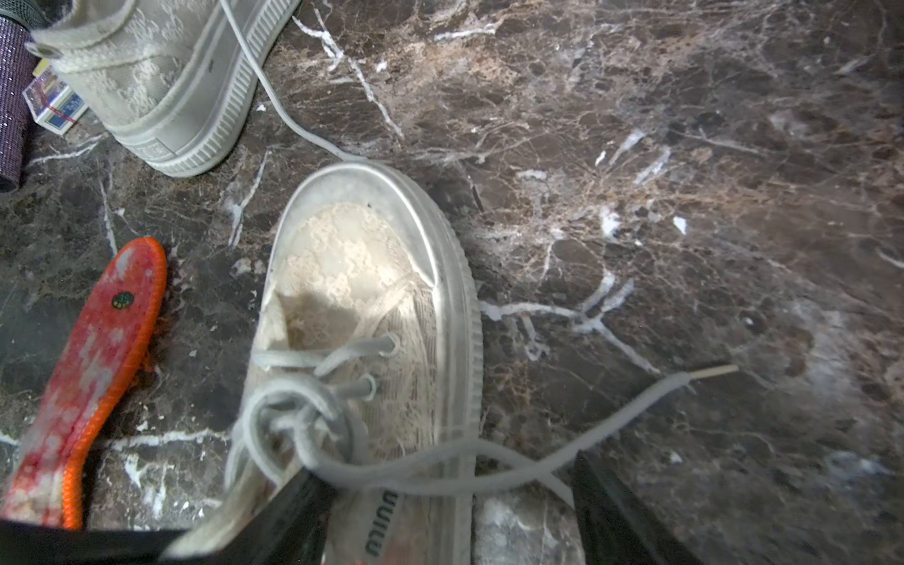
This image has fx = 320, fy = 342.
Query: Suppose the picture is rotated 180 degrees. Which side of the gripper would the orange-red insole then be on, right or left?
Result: Right
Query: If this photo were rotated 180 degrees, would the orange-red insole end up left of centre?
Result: No
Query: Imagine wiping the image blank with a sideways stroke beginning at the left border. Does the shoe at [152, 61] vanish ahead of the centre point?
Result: Yes
